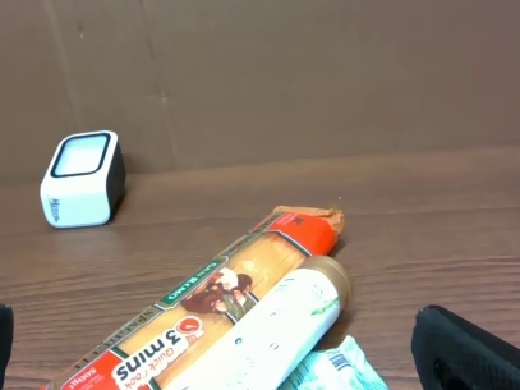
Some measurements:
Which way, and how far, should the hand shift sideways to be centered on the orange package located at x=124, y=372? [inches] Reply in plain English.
Taken left-right from the claw, the orange package located at x=124, y=372 is located 2.2 inches to the left.
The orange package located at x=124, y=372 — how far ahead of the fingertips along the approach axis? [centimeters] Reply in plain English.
The fingertips would come level with the orange package located at x=124, y=372 after a forward move of 11.8 centimeters.
